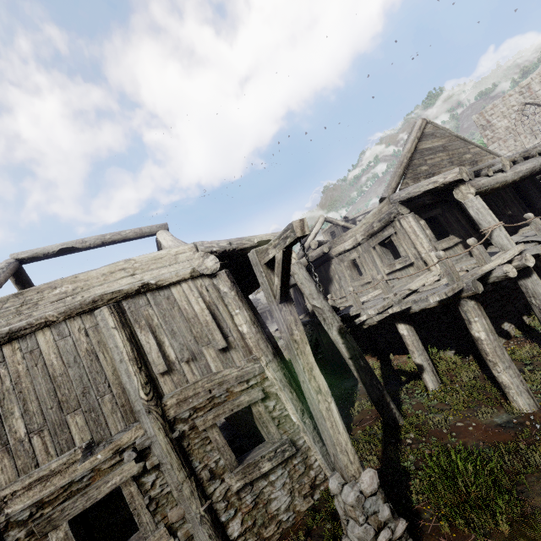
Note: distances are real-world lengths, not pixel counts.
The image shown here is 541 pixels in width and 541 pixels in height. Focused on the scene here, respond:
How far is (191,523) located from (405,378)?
7.32 m

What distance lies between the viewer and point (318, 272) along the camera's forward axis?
15328mm

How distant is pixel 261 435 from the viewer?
800cm

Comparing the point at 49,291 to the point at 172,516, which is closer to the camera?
the point at 172,516

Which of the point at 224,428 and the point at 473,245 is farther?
the point at 224,428

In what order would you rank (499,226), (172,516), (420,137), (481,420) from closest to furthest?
1. (172,516)
2. (481,420)
3. (499,226)
4. (420,137)

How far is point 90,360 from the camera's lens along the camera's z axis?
4.89 meters

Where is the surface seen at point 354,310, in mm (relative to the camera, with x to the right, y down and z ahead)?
(2852, 1361, 9172)

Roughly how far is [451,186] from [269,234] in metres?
5.83

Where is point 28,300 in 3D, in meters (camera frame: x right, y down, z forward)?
(-4.37, 0.54, 4.88)

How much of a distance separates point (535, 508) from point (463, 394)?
337 cm

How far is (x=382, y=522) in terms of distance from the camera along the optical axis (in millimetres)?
3629

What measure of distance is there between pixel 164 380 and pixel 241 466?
7.09 ft

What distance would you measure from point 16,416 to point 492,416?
8865 millimetres

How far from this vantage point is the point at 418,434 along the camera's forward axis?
605 cm

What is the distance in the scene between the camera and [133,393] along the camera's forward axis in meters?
4.88

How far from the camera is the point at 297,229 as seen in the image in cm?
303

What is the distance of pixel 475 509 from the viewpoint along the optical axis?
4.02 meters

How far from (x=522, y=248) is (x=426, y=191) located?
2.95 m

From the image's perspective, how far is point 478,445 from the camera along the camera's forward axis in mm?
5109

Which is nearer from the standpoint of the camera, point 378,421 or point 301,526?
point 301,526

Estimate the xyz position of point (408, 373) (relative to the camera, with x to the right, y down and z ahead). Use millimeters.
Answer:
(4694, 3488, 9188)

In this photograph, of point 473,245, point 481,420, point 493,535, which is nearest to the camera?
point 493,535
